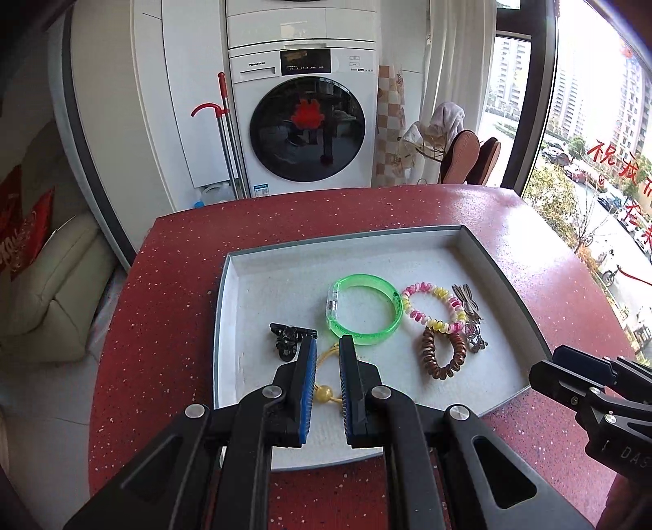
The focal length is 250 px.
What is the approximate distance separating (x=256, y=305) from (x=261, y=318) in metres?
0.017

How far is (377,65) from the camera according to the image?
2.459 ft

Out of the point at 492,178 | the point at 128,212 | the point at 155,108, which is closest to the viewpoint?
the point at 155,108

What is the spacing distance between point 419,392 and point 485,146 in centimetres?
89.3

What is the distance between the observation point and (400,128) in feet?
3.374

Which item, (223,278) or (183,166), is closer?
(223,278)

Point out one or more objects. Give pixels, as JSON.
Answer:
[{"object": "yellow cord bracelet", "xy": [326, 391]}]

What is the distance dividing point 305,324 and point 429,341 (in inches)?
4.48

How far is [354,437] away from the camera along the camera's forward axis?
0.212 feet

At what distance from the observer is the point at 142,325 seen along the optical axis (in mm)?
232

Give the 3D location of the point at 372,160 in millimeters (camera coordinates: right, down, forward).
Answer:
(217, -581, 1130)

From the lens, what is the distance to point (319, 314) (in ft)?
0.781

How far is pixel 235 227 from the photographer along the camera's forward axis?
13.46 inches

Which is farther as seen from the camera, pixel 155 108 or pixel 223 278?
pixel 155 108

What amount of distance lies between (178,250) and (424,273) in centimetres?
32.9

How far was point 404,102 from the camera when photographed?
3.177 ft

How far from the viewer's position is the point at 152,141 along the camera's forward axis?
22.22 inches

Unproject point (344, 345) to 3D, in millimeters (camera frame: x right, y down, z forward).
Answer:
(7, 30, 108)
